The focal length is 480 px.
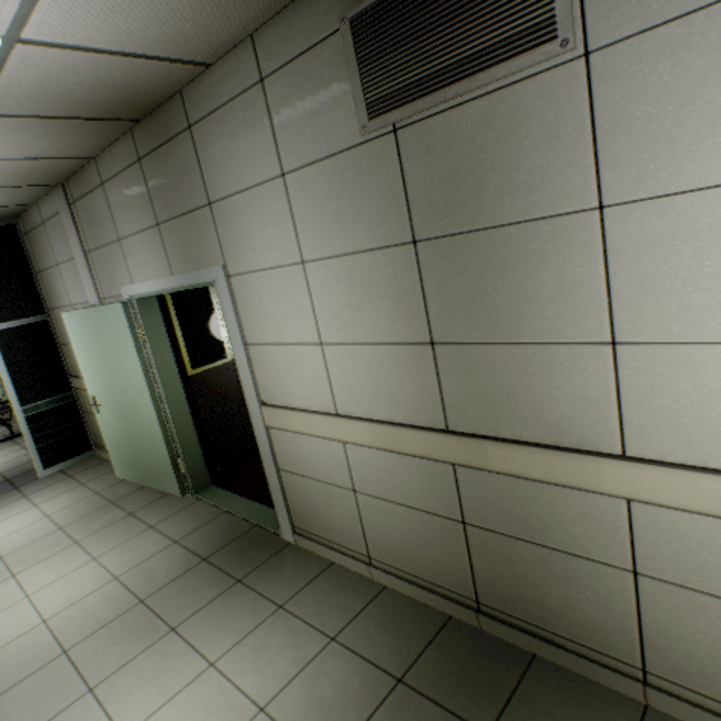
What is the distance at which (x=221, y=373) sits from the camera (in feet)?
17.9

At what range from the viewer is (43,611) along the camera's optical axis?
370 centimetres

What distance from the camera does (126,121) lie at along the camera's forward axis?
3408 mm

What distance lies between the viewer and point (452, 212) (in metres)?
2.03

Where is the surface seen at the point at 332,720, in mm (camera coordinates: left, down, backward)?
(130, 1709, -2369)

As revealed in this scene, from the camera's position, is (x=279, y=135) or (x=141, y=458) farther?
(x=141, y=458)

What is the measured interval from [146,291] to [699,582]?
4245 millimetres

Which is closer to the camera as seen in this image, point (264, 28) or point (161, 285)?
point (264, 28)

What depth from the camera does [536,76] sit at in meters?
1.64

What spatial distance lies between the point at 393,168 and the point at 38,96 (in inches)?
83.3

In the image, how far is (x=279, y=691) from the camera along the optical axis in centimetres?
259

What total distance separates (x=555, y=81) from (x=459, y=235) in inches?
25.5

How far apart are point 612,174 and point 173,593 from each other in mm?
3741

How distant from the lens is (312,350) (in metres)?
2.97

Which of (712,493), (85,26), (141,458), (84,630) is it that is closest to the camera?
(712,493)

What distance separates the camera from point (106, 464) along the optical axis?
652cm

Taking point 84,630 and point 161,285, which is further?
point 161,285

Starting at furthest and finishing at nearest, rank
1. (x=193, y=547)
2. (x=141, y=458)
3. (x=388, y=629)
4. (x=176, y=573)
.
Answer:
(x=141, y=458) > (x=193, y=547) > (x=176, y=573) > (x=388, y=629)

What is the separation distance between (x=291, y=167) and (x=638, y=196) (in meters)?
1.73

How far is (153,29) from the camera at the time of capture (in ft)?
7.30

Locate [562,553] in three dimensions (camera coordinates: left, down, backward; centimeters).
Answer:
(-91, 87, -219)

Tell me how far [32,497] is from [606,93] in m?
6.91

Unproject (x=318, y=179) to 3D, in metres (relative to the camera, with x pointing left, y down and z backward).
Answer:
(0.21, -0.94, -2.49)
